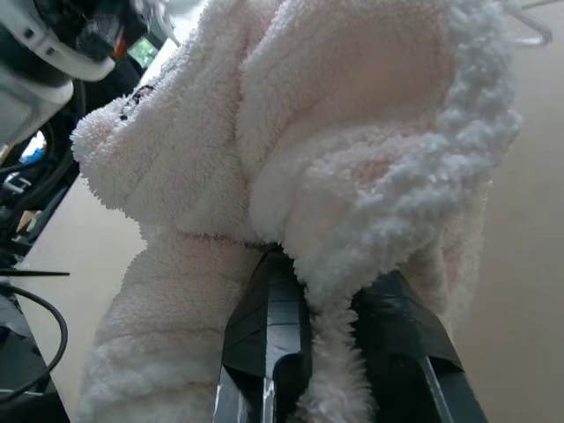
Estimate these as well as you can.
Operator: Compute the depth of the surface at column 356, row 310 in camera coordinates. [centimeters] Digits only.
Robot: 6.3
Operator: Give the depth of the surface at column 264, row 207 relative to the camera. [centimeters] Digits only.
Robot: 7.5
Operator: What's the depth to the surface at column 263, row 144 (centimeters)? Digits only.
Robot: 7.4
